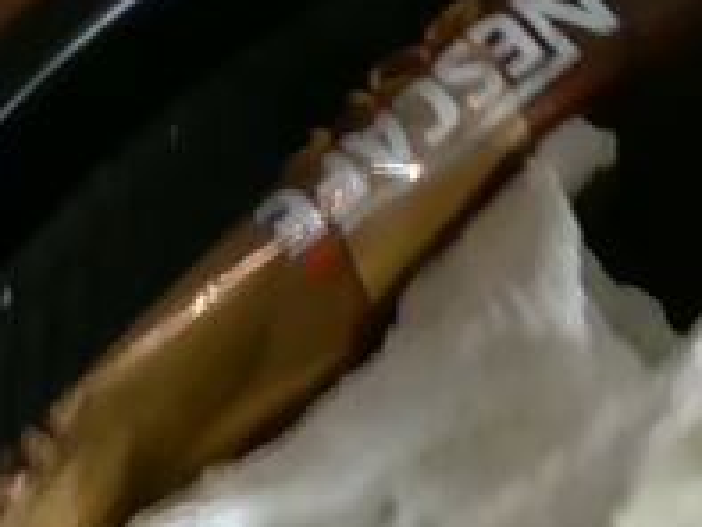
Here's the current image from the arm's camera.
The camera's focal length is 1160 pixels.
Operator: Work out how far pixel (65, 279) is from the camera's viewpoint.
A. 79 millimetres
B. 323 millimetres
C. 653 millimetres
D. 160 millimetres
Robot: D.
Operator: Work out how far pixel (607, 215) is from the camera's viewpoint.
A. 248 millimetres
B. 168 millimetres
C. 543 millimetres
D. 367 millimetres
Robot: B.
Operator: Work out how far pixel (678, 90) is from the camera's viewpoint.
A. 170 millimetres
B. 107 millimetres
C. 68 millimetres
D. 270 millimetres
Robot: A.
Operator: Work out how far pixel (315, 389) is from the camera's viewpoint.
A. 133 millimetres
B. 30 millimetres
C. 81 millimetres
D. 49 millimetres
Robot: A.
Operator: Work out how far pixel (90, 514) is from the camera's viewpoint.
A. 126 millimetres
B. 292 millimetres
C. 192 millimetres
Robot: A.
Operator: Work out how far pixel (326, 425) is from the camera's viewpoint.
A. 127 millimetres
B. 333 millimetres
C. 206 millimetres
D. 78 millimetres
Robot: A.
